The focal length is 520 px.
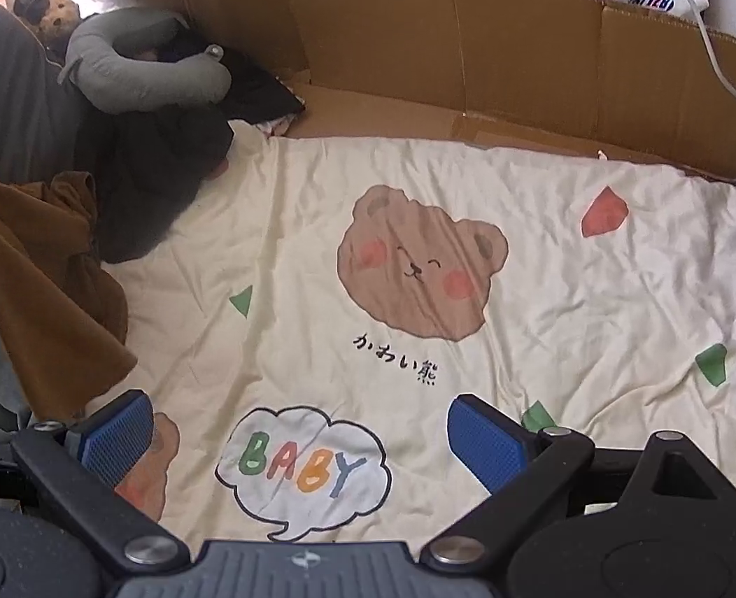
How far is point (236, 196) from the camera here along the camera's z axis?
717 millimetres

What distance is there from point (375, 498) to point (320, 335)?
196 millimetres

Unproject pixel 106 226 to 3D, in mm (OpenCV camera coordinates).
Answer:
(-388, -107, 712)

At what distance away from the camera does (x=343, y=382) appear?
552 millimetres

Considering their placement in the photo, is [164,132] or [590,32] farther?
[164,132]

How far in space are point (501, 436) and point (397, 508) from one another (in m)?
0.397

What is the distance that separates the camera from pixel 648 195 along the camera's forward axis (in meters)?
0.594

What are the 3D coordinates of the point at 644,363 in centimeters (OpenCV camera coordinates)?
(29.2, 6.9, 49.7)

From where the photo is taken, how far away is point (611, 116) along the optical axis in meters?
0.644

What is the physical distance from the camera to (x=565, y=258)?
0.582 metres

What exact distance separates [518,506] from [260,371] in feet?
1.718

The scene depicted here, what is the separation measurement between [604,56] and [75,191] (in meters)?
0.760

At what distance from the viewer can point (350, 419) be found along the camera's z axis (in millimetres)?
528

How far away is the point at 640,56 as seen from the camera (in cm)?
54.3

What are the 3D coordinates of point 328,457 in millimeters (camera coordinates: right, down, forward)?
(-37, 158, 508)

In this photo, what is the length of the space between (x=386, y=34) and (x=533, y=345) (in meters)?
0.515

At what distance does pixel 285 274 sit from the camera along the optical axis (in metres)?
0.640

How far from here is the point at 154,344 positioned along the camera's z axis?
0.603 meters

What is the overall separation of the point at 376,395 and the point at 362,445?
55 millimetres

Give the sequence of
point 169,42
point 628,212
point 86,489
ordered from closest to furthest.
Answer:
point 86,489
point 628,212
point 169,42

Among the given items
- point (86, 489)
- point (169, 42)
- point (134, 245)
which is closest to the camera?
point (86, 489)

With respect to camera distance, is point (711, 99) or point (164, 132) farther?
point (164, 132)

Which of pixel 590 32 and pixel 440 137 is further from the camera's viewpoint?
pixel 440 137
